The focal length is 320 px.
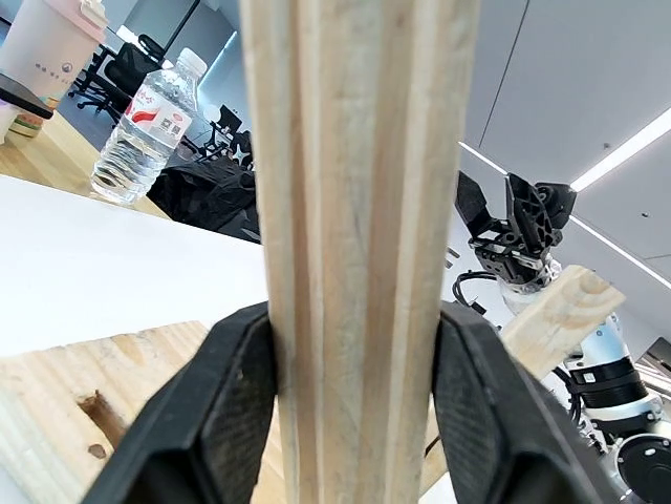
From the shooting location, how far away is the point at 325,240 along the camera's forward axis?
6.9 centimetres

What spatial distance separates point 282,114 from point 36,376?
163 millimetres

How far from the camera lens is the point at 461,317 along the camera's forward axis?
7.5 cm

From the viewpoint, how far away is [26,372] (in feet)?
0.449

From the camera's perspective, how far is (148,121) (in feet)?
1.397

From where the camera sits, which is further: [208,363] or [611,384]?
[611,384]

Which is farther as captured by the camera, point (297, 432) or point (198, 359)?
point (297, 432)

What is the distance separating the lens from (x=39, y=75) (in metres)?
0.412

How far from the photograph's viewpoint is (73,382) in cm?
14.8

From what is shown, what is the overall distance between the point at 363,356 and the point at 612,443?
394mm

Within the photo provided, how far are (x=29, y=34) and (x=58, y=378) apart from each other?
49.9 centimetres

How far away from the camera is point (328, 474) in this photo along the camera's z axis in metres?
0.091

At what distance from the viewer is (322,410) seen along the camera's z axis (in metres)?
0.084

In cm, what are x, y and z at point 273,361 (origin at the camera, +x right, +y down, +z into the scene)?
(-1.9, 2.1, 8.0)

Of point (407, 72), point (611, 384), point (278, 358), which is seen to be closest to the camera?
point (407, 72)

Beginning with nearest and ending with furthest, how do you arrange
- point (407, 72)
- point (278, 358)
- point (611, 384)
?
point (407, 72) → point (278, 358) → point (611, 384)

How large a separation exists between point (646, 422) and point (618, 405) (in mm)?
28

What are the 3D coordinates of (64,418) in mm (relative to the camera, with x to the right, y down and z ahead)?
(-119, 59, 133)

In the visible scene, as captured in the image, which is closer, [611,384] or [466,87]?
[466,87]

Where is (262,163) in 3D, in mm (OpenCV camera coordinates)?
(-18, -24, 68)

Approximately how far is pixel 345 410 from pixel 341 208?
0.170 ft

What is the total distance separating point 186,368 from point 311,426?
1.56 inches

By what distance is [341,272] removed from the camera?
2.76 inches
